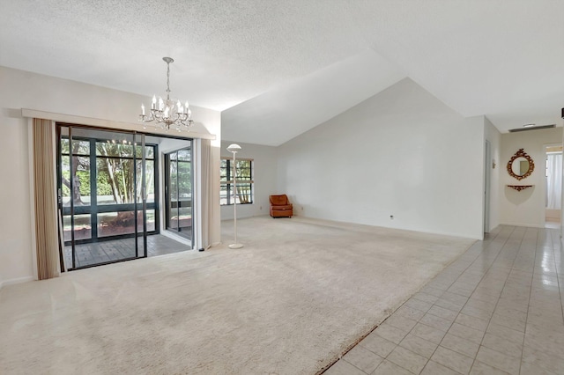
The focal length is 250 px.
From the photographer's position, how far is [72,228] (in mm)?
3818

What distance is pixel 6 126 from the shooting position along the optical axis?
10.5 feet

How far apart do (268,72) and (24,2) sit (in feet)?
7.94

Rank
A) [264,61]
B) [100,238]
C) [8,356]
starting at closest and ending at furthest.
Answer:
[8,356] → [264,61] → [100,238]

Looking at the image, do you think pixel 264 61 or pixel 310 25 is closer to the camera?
pixel 310 25

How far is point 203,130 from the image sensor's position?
16.0 ft

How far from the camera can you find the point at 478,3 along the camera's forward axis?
7.46ft

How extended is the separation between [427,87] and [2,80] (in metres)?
6.14

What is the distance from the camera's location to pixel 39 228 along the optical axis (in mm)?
3400

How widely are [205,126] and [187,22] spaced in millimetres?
2623

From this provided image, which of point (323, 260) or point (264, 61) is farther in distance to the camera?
point (323, 260)

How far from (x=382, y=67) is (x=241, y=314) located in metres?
5.83

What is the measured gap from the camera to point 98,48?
9.24 ft

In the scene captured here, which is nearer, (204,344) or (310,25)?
(204,344)

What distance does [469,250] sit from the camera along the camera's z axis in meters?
4.74

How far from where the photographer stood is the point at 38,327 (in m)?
2.30

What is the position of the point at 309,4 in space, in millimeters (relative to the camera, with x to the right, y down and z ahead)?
(244, -1609, 2227)

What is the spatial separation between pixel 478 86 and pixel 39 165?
657cm

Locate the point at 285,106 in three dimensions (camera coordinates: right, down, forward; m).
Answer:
(0.11, -2.24, 7.04)

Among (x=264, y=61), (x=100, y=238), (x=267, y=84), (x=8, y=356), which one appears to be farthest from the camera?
(x=100, y=238)

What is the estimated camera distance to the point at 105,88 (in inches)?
151

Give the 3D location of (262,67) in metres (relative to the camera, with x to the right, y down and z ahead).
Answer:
(-0.26, -1.61, 3.38)

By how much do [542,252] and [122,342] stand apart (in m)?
6.56
